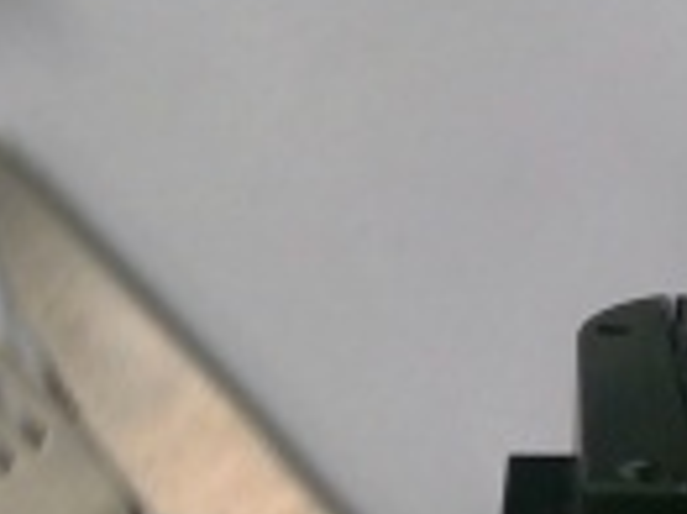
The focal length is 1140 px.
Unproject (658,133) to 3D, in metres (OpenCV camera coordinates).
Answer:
(0.053, -0.021, 0.187)

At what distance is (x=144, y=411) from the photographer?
0.608 feet

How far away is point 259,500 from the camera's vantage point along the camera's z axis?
17.0 cm

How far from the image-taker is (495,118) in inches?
7.88

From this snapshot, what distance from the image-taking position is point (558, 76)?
0.201 meters

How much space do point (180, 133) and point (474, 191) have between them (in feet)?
0.196

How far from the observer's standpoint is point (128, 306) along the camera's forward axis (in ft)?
0.649

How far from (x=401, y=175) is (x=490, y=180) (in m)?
0.016

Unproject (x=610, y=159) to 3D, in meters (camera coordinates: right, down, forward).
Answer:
(0.045, -0.016, 0.188)

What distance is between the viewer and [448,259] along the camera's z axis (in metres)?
0.187

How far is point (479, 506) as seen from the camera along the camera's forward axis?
161mm

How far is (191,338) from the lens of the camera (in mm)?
195

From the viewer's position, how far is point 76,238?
0.209 m

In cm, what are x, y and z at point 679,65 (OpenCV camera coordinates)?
(5.9, -3.4, 19.4)
